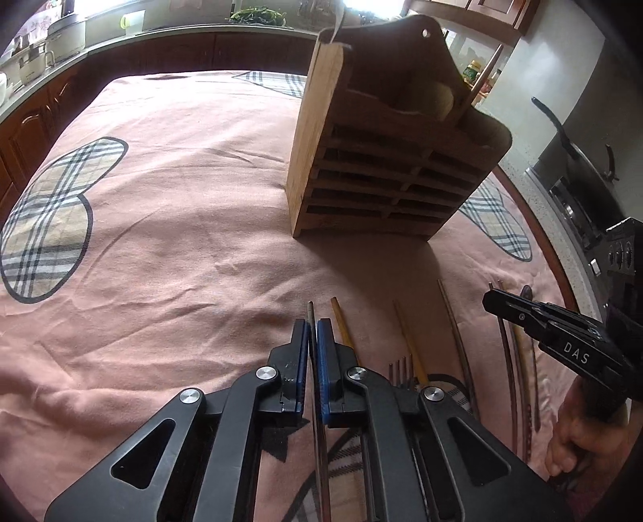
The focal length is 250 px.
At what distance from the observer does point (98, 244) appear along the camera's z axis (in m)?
0.137

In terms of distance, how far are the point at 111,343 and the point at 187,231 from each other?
97mm

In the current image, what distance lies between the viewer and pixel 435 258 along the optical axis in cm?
21.6

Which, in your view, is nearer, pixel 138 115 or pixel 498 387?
pixel 498 387

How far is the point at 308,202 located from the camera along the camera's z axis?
162mm

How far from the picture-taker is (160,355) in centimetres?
11.6

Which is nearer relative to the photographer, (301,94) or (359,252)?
(359,252)

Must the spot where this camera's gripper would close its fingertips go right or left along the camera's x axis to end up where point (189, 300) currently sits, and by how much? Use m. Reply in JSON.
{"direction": "left", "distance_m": 0.074}

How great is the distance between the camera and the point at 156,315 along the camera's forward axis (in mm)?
129

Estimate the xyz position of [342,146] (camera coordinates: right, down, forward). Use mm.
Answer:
(18, -65, 126)

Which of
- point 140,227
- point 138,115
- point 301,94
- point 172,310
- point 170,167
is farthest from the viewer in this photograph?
point 301,94

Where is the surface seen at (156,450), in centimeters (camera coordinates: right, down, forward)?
(-4.0, 4.9, 4.1)

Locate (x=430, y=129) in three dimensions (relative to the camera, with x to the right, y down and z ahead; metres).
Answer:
(0.071, -0.079, 0.118)

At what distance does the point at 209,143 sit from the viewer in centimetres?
22.4

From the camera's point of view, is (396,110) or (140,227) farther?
(140,227)

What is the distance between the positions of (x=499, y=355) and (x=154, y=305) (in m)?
0.289

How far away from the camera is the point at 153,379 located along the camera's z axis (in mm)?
108

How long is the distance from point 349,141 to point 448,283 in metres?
0.158

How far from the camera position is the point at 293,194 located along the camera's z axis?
18.4cm

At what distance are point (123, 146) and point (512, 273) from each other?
49.9 centimetres

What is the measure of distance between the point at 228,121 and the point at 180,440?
309 millimetres

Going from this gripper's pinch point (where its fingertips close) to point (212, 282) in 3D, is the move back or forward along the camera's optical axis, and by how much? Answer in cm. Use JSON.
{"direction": "forward", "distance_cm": 2.1}

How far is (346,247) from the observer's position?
194mm

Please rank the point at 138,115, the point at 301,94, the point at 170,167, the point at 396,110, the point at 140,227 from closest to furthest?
the point at 396,110 → the point at 140,227 → the point at 170,167 → the point at 138,115 → the point at 301,94

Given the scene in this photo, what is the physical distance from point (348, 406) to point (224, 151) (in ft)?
0.791

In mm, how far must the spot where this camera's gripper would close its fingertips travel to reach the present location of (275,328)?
26

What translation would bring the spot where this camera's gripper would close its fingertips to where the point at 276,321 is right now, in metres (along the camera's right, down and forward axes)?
(-0.020, 0.001, 0.018)
